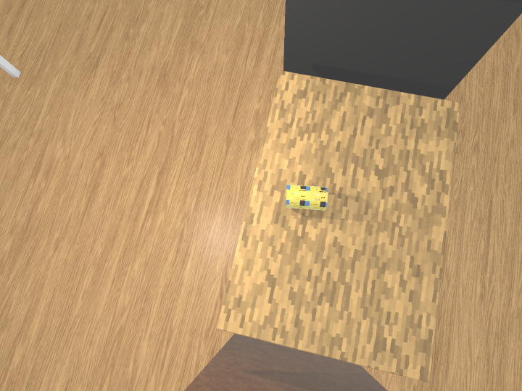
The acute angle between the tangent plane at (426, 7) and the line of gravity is 0°.
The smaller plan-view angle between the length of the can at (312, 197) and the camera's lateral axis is 4°.
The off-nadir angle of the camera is 14°.
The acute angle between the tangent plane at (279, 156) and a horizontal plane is 0°.
